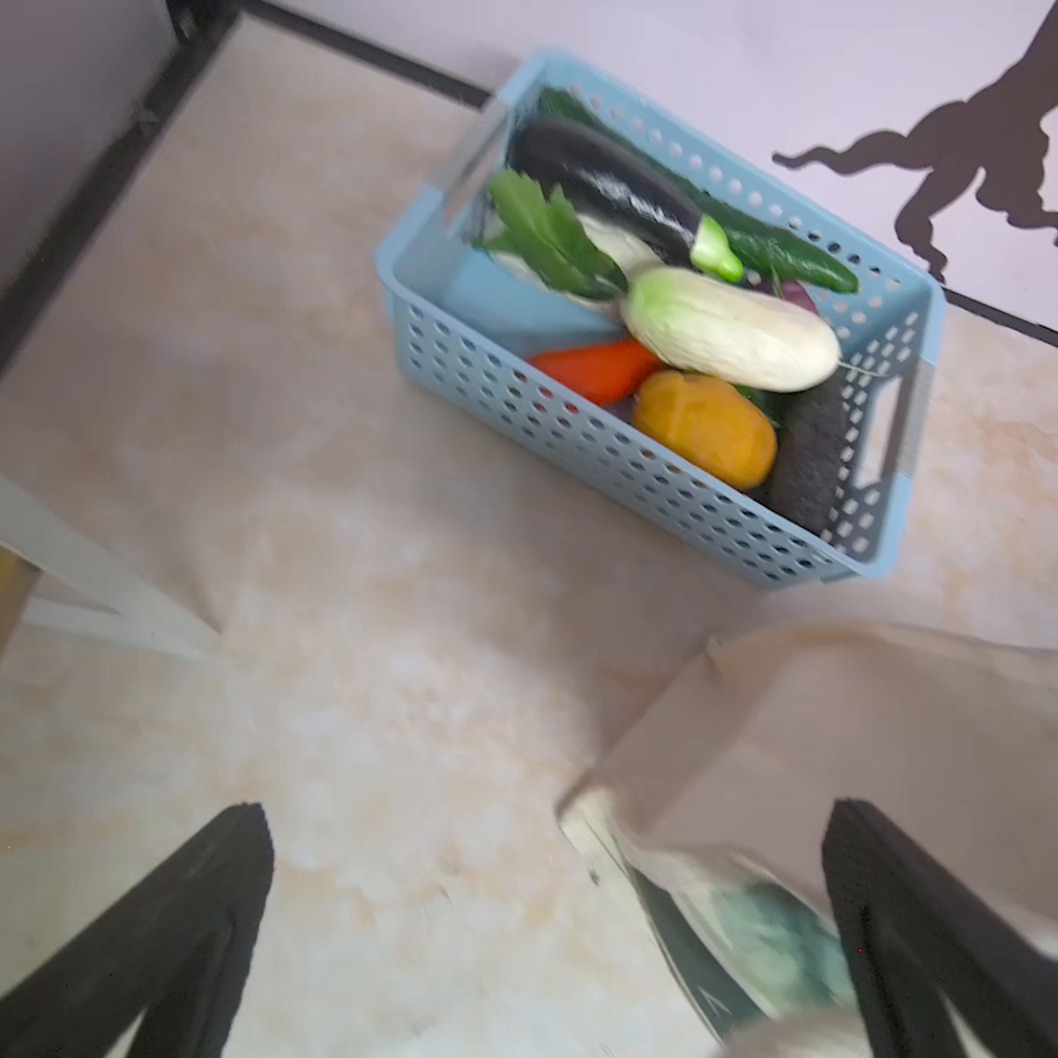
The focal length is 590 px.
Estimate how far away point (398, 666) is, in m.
0.306
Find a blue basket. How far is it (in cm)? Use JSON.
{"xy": [476, 343], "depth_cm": 29.2}
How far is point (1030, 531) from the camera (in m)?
0.437
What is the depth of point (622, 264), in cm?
34.8
